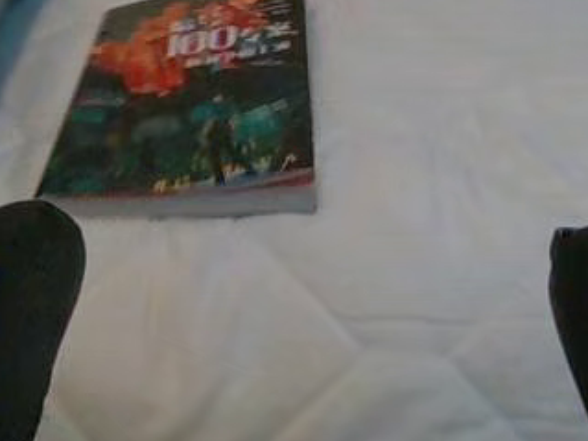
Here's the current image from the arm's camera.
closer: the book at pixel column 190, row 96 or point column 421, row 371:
Point column 421, row 371
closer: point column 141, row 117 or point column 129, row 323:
Point column 129, row 323
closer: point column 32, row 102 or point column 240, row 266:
Point column 240, row 266
